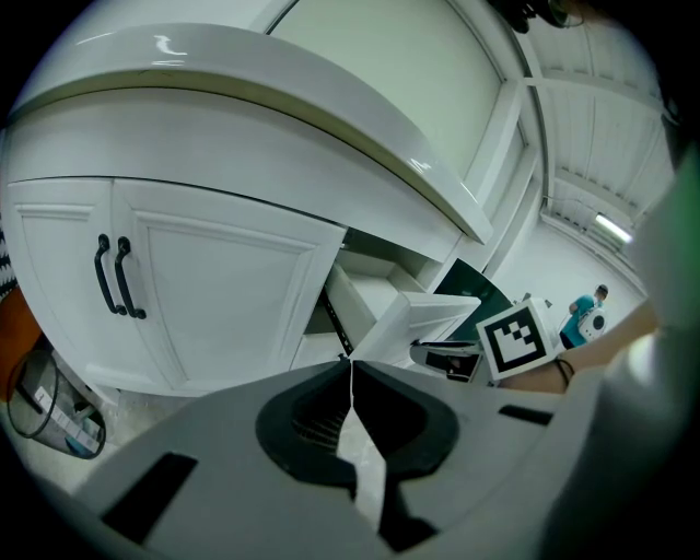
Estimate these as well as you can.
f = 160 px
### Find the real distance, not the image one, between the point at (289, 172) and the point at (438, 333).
33.9 centimeters.

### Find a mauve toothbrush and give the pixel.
The camera can't see the mauve toothbrush from here.

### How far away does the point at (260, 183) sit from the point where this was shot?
14.6 centimeters.

